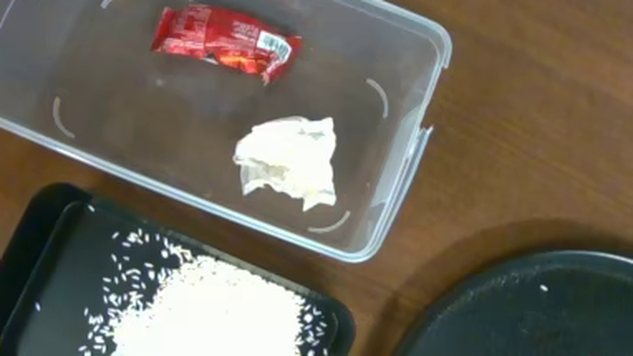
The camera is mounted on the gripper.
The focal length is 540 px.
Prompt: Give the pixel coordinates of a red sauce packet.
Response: (221, 38)

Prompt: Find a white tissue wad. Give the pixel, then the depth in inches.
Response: (287, 164), 17.2in

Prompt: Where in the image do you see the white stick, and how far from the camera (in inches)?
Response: There isn't a white stick in this view.

